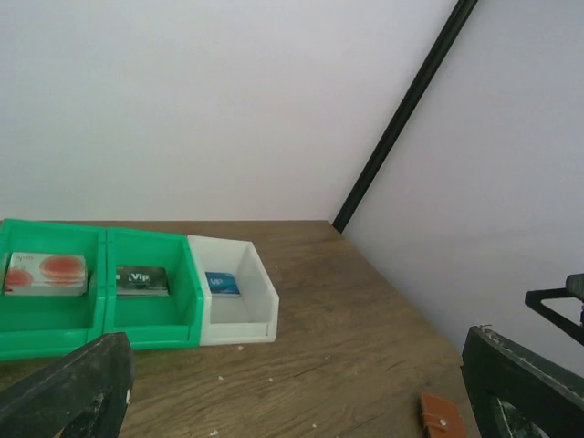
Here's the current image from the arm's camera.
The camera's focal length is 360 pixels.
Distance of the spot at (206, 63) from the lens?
Depth: 595 millimeters.
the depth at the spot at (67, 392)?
Maybe 70 millimeters.
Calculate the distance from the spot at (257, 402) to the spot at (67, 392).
About 463 millimeters, straight-line.
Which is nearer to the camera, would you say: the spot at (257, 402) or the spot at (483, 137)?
The spot at (257, 402).
